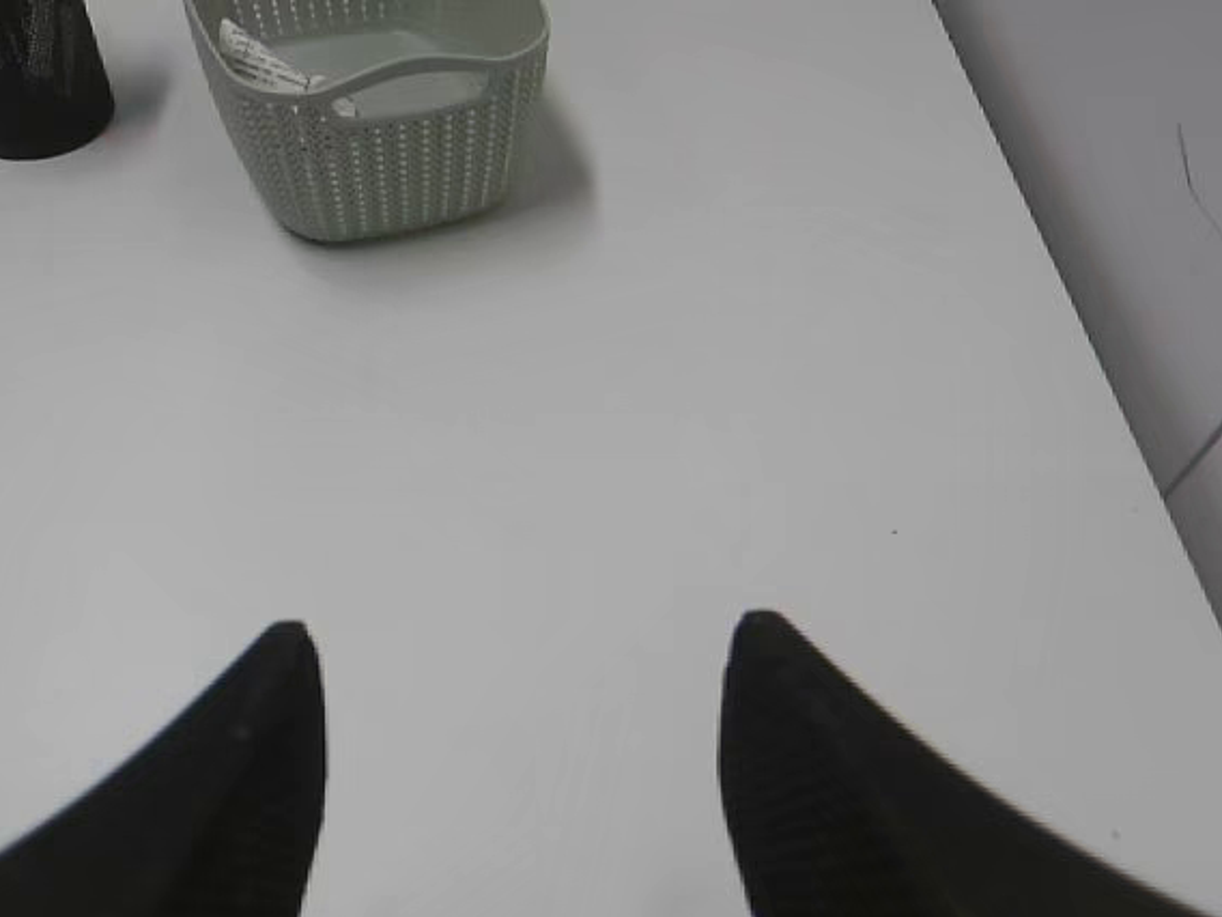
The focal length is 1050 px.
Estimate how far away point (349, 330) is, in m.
0.46
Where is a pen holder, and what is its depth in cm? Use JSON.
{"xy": [16, 63], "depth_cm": 50.0}
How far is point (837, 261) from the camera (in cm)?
49.9
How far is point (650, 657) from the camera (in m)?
0.37
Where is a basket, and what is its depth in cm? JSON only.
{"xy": [313, 156], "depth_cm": 44.6}
